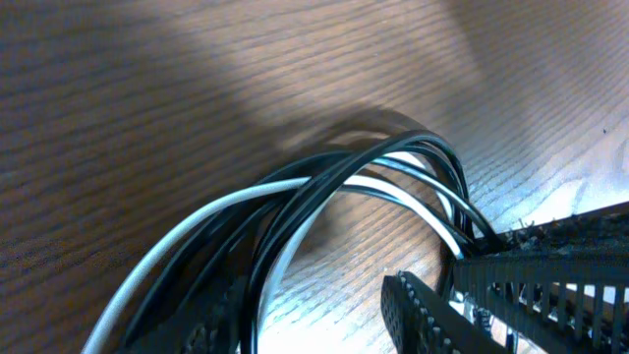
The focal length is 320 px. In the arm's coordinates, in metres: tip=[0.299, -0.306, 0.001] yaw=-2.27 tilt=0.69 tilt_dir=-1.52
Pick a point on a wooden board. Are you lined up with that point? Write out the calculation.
Wooden board: pixel (167, 94)
Going straight down, the gripper lands at: (292, 277)
Offset right in the picture ≈ -0.038 m
Offset up in the picture ≈ 0.057 m
Picture right, in the arm's axes = (cos(yaw), sin(yaw)) = (cos(-2.27), sin(-2.27)) = (-0.644, -0.765)
Picture up, in the arm's axes = (-sin(yaw), cos(yaw)) = (0.765, -0.644)
Move = offset right × picture right + offset up × picture up = -0.038 × (-0.644, -0.765) + 0.057 × (0.765, -0.644) = (0.068, -0.008) m
New position = tip + move = (0.299, -0.306) + (0.068, -0.008) = (0.367, -0.314) m
Length of the move = √(0.068² + (-0.008)²) = 0.068 m
Lined up (within 0.02 m)? 0.068 ≥ 0.02, so no
